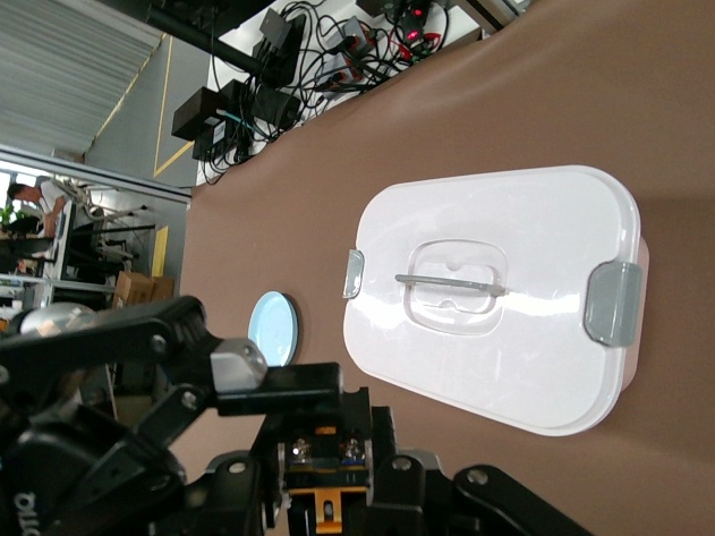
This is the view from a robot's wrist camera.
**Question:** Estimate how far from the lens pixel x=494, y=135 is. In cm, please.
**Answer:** 62.5 cm

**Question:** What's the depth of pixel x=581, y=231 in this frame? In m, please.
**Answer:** 0.368 m

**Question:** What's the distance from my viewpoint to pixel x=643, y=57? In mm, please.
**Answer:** 496 mm

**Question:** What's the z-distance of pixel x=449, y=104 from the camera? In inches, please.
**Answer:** 27.3 in

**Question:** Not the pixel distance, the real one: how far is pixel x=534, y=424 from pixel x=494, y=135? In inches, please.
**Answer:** 16.2 in

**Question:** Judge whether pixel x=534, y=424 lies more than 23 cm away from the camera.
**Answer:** Yes

